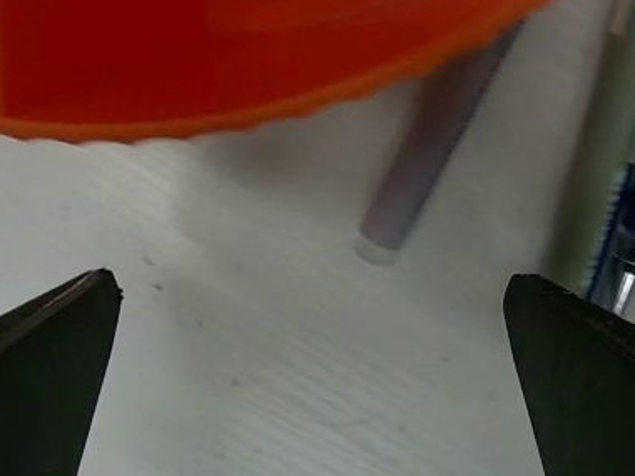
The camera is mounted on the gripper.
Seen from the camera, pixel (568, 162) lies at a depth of 0.153 metres.
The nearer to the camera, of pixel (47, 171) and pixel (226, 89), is pixel (226, 89).
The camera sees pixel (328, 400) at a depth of 0.189 metres.
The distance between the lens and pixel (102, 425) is 0.204 metres.
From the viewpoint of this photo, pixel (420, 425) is 0.188 metres away.
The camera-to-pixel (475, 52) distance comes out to 0.142 metres.
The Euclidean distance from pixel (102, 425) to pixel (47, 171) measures 0.082 metres.
